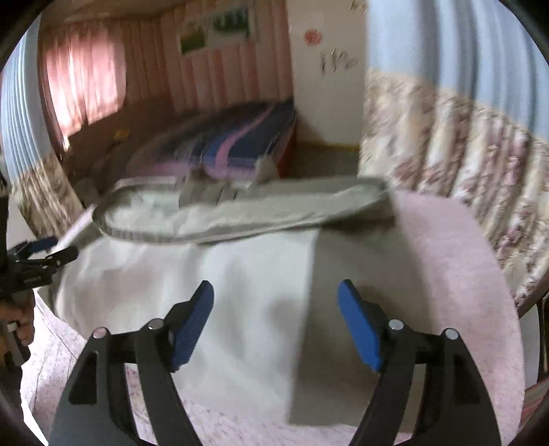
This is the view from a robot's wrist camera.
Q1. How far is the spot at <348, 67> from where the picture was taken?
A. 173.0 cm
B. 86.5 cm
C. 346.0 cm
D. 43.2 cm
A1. A

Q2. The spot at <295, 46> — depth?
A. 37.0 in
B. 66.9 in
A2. B

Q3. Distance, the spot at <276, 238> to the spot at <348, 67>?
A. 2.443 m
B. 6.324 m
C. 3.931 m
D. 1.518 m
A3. A

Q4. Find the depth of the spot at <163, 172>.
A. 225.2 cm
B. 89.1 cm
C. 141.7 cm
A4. C

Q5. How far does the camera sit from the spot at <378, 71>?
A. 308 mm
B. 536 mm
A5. A

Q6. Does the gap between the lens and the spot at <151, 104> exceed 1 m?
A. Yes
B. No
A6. A

